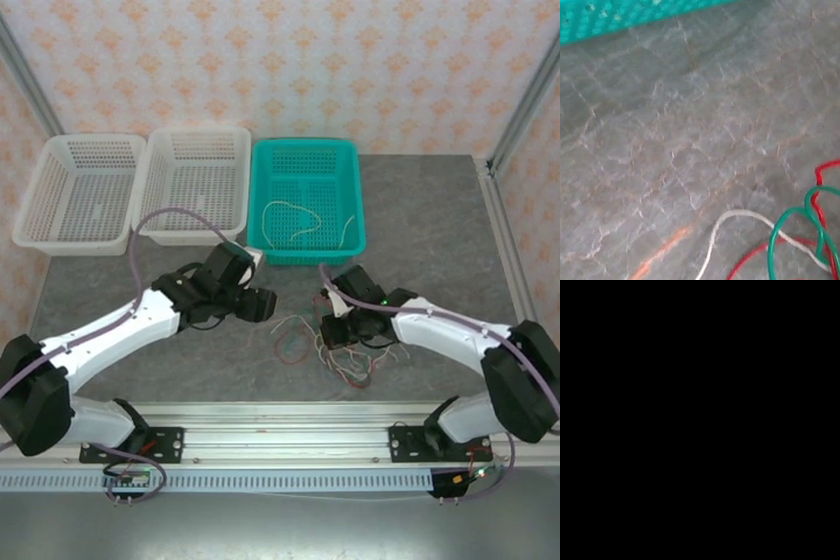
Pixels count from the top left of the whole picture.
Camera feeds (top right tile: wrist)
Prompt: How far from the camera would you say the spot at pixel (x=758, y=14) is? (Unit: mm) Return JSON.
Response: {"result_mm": 294}

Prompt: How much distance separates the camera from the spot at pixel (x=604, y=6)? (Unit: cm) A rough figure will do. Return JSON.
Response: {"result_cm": 19}

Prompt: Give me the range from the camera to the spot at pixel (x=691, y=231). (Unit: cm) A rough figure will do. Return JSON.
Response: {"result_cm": 24}

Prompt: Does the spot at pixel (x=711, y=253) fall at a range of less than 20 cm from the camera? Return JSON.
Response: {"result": false}

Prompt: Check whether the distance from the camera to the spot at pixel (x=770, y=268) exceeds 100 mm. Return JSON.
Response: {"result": true}

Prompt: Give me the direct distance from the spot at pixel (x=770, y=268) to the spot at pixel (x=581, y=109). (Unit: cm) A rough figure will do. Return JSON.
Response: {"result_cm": 16}

